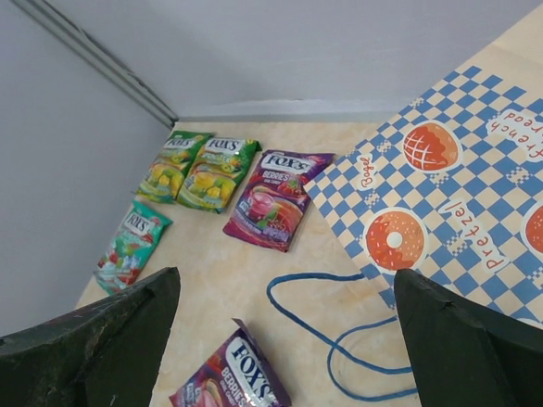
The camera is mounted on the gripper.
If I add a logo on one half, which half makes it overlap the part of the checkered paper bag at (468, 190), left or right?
Right
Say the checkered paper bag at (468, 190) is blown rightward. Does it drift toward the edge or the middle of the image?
The edge
